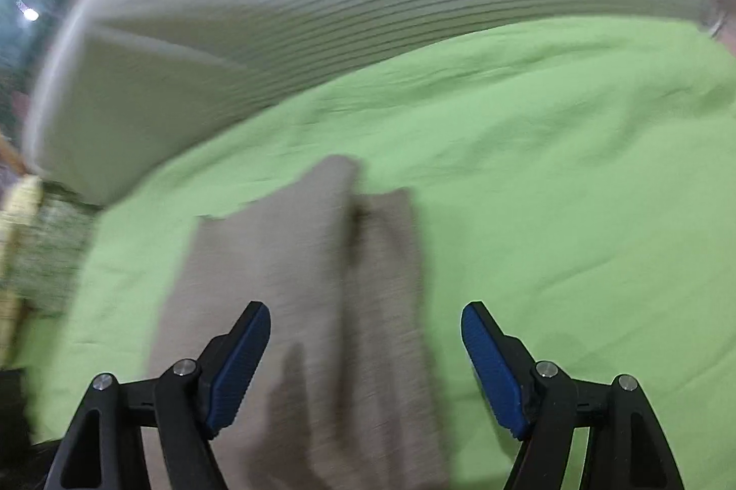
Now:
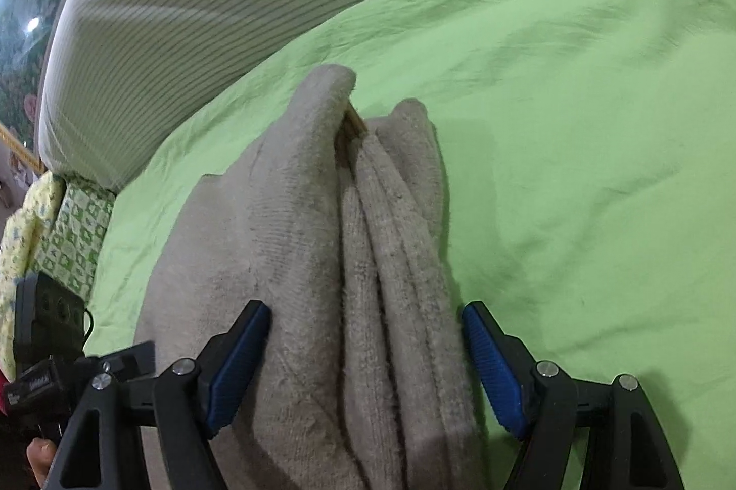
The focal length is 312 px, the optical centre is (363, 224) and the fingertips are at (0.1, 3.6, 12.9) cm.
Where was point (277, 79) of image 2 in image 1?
[276, 133]
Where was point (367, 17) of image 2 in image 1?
[365, 88]
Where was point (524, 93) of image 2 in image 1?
[499, 184]
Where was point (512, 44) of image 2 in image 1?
[490, 137]
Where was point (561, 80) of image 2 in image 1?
[527, 175]
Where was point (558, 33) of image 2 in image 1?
[532, 127]
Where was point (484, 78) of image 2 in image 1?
[464, 166]
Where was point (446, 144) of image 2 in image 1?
[429, 224]
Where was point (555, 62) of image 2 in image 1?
[525, 157]
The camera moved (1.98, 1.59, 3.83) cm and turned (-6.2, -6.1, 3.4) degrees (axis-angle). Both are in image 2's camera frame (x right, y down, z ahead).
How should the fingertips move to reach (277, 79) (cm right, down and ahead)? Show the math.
Same point in image 1: (276, 133)
Lens distortion: too large to triangulate
Depth by eye ≈ 29.3 cm
Right of the camera ≈ -9.0 cm
Down from the camera ≈ -15.2 cm
From the fingertips = (right, down, depth) − fingertips = (-9.0, -15.2, 29.3) − (0.1, 3.6, 12.9) = (-9.1, -18.8, 16.4) cm
Between the fingers? no
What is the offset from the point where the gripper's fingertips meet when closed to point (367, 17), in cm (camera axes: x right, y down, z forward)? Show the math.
Same point in image 1: (365, 88)
Lens distortion: too large to triangulate
Depth by eye ≈ 23.9 cm
Right of the camera ≈ 0.4 cm
Down from the camera ≈ -18.8 cm
From the fingertips = (right, down, depth) − fingertips = (0.4, -18.8, 23.9) − (0.1, 3.6, 12.9) = (0.3, -22.4, 11.0) cm
Between the fingers? no
